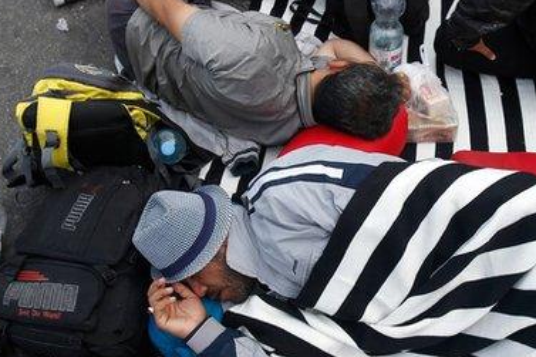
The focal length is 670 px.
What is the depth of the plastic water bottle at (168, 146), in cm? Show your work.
Opposite edges: (147, 146), (189, 146)
Real size ≈ 19.4 cm
Apparent size = 189 - 147 = 42 px
Distance = focal length × real size / apparent size = 670 × 19.4 / 42 = 309.5 cm
